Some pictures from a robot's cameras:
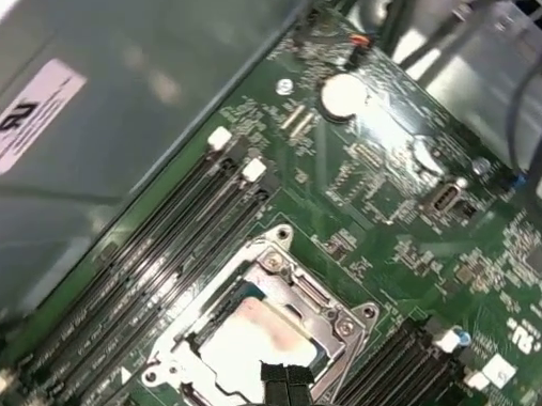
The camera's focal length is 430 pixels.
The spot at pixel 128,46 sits 10.5 cm from the camera.
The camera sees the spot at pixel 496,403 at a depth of 20.3 cm.
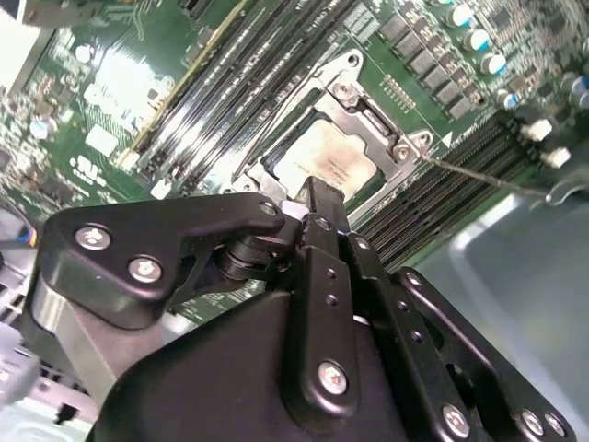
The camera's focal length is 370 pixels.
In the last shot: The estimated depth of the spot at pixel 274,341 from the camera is 7.5 cm.
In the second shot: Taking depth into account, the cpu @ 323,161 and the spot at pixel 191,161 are 6.9 cm apart.
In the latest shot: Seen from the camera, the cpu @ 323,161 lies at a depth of 18.9 cm.
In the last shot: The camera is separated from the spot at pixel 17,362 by 21.8 cm.
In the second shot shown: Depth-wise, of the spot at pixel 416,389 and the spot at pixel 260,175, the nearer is the spot at pixel 416,389.
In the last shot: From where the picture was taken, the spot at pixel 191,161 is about 19.3 cm away.
